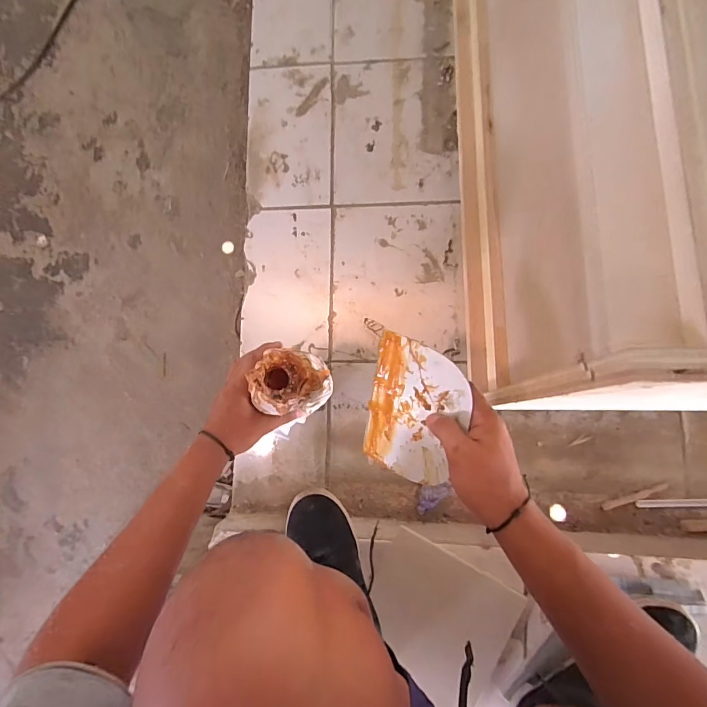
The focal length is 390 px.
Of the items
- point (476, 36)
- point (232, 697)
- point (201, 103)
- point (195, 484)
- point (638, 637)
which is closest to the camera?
point (232, 697)

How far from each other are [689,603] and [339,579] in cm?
57.9

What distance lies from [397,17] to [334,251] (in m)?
0.506

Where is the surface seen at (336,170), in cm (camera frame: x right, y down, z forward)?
(-3.3, -35.8, 77.1)

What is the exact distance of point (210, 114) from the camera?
0.884 metres

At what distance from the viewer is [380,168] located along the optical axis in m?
0.767

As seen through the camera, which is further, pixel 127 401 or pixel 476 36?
pixel 127 401

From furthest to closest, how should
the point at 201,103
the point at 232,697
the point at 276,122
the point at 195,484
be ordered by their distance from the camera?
the point at 201,103, the point at 276,122, the point at 195,484, the point at 232,697

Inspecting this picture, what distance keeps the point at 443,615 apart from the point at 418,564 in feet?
0.249

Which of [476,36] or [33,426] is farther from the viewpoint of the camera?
[33,426]

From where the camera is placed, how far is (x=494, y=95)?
61.5 cm

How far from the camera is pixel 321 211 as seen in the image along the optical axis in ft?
2.497

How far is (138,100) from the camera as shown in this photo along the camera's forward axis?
0.894 metres

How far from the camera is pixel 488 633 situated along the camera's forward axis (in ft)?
1.839

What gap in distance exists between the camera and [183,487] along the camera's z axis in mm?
405

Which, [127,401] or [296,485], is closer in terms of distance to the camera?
[296,485]

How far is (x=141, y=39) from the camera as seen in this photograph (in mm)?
892

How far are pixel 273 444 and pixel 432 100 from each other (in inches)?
28.59

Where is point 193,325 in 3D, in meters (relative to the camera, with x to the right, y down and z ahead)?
(-0.371, -0.064, 0.915)

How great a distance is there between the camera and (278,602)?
8.80 inches

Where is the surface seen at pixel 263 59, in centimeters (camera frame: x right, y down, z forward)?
(-18.5, -60.5, 81.3)

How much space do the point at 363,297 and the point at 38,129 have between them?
0.882 meters

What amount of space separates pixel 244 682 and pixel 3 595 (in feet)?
4.043
